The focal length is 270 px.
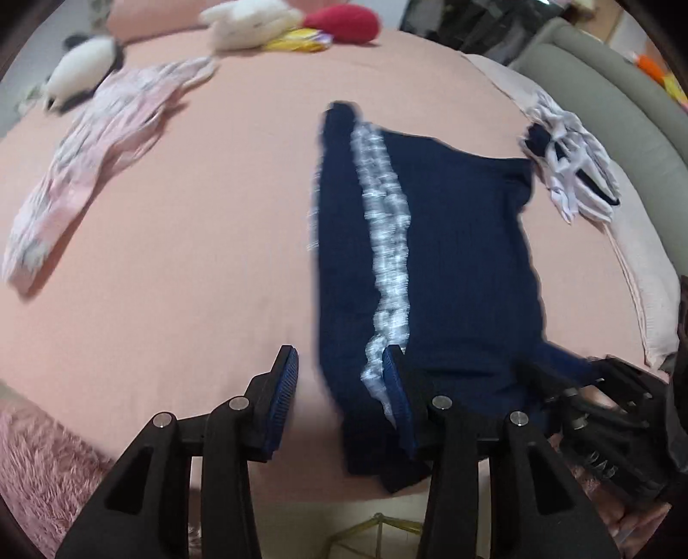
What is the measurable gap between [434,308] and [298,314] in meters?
0.077

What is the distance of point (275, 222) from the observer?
15.9 centimetres

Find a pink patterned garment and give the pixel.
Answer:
(99, 145)

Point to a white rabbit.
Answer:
[249,21]

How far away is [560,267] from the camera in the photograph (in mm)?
213

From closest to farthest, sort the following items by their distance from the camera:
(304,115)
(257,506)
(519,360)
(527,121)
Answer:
(257,506) < (519,360) < (304,115) < (527,121)

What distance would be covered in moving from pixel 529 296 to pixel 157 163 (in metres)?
0.318

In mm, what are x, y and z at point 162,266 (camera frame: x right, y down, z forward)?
(-102, -11, 131)

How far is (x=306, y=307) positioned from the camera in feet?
0.453

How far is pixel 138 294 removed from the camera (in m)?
0.120

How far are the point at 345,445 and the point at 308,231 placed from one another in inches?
4.81

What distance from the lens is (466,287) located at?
0.523ft

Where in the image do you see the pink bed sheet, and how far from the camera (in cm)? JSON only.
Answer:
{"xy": [206, 240], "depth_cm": 14.4}

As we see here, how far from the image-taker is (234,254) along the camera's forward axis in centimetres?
14.4

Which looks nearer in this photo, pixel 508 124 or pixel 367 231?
pixel 367 231

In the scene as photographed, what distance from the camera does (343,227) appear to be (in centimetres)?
16.2

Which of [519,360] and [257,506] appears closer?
[257,506]

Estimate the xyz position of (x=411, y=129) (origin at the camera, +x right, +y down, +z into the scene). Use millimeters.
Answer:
(82, -174, 255)

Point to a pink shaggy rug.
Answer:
(38, 464)

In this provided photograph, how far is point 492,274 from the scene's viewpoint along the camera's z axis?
0.169 meters

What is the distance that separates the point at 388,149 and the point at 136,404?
0.833ft

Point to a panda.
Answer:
(81, 69)
